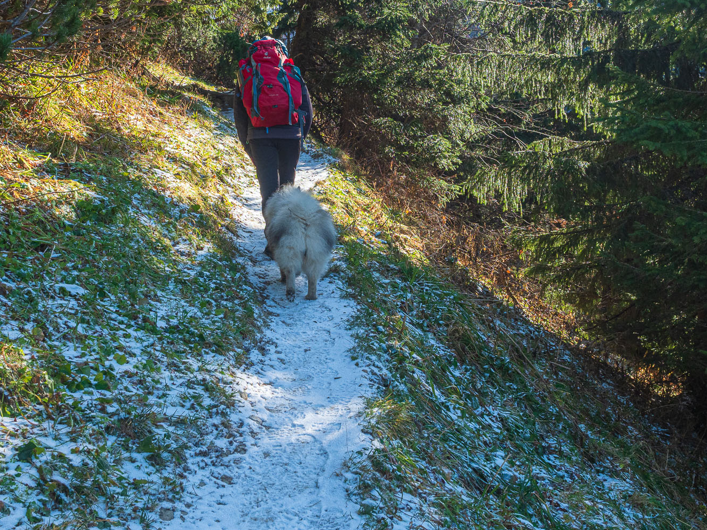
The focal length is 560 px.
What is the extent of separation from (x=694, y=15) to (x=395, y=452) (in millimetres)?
5965

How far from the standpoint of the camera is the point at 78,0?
4266mm

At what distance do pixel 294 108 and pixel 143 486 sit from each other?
4578mm

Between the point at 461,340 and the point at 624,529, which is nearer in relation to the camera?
the point at 624,529

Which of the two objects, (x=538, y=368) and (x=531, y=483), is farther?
(x=538, y=368)

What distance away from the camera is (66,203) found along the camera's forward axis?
19.0 ft

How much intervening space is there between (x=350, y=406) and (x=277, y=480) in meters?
1.09

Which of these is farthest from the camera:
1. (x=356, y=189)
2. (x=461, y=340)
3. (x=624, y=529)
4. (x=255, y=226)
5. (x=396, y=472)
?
(x=356, y=189)

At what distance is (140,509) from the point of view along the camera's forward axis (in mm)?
3410

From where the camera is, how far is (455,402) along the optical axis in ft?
19.3

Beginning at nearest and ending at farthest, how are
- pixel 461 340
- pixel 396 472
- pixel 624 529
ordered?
1. pixel 396 472
2. pixel 624 529
3. pixel 461 340

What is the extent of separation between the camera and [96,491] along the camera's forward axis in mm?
3396

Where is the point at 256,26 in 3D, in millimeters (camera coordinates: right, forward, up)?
(-2158, 12330, 5359)

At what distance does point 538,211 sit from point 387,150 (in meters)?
4.70

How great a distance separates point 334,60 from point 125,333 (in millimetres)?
9516

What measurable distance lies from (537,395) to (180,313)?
4488 millimetres

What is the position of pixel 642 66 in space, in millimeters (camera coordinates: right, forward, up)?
(4298, 7947, 2954)

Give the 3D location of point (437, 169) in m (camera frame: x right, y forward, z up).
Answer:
(2.33, 15.03, 2.62)

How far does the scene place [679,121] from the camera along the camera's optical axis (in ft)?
18.1

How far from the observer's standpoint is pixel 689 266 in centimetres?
668

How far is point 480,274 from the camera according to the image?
35.1 ft

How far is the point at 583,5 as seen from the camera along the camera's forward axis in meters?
8.39
